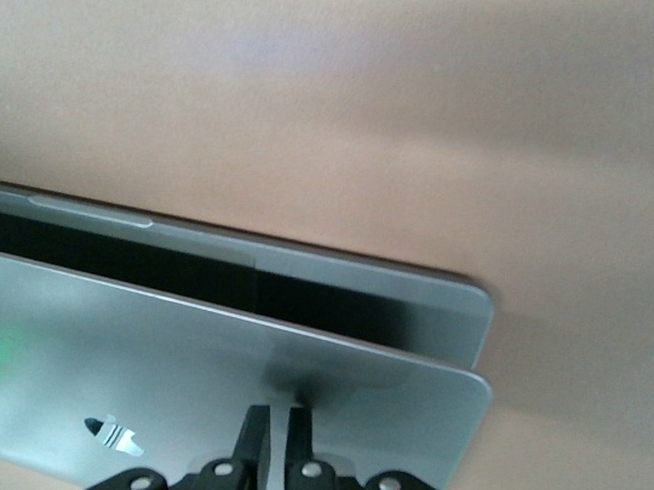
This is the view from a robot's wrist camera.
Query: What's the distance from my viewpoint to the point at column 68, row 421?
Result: 200 mm.
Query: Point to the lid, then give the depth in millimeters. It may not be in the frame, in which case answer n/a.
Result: column 164, row 372, 163 mm
